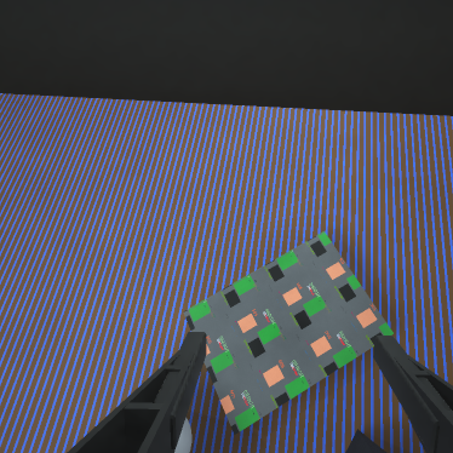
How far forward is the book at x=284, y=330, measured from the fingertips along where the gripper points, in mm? 171 mm.
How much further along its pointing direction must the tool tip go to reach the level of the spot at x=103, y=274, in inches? 9.4 in.
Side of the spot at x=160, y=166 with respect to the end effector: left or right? Left.
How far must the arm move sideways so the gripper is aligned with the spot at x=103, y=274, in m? Left by 0.216 m.
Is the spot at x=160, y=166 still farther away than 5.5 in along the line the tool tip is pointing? Yes.
